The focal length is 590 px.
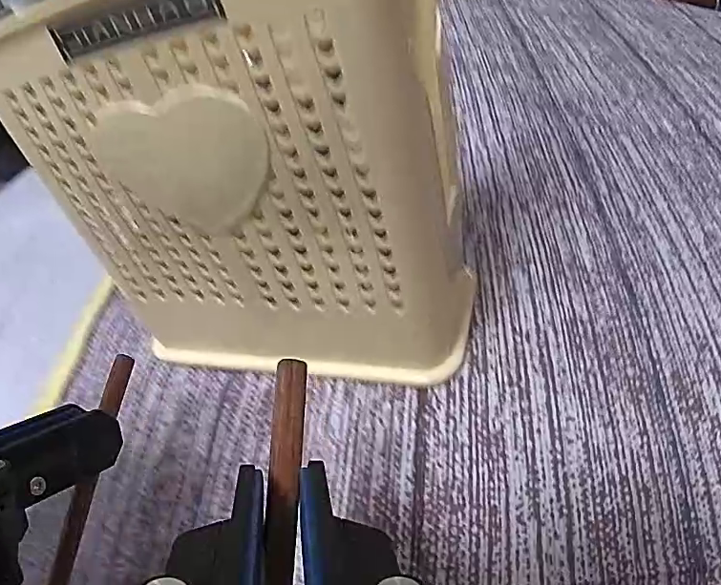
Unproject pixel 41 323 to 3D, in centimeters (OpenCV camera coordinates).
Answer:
(-16.8, 1.5, 27.8)

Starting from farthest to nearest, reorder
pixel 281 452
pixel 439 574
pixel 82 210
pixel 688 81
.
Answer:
pixel 688 81
pixel 82 210
pixel 439 574
pixel 281 452

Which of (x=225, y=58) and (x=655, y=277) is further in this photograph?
(x=655, y=277)

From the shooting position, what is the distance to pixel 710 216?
235mm

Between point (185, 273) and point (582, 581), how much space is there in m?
0.160

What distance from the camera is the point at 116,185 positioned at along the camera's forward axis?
16.7 cm

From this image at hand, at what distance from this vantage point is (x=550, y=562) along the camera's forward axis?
148 mm

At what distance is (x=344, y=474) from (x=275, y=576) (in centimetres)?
7.9

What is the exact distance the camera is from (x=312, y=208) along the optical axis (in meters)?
0.160

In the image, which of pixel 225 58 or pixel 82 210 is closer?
pixel 225 58

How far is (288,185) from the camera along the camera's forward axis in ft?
0.508

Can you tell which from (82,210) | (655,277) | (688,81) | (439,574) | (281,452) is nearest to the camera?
(281,452)

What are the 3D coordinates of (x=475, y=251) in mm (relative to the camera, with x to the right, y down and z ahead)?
(49, -18, 248)

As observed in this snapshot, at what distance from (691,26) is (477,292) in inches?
14.27

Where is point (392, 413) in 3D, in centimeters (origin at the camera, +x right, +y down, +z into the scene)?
(1.1, 4.1, 19.7)

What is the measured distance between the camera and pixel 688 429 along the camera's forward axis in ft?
0.548

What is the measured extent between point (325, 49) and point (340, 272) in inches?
2.86

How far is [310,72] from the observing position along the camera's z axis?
0.415 feet

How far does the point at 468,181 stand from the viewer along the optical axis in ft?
0.939

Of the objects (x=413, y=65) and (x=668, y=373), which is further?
(x=668, y=373)

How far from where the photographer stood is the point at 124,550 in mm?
175

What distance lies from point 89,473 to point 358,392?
0.097 m

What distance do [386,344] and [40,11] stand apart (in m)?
0.147
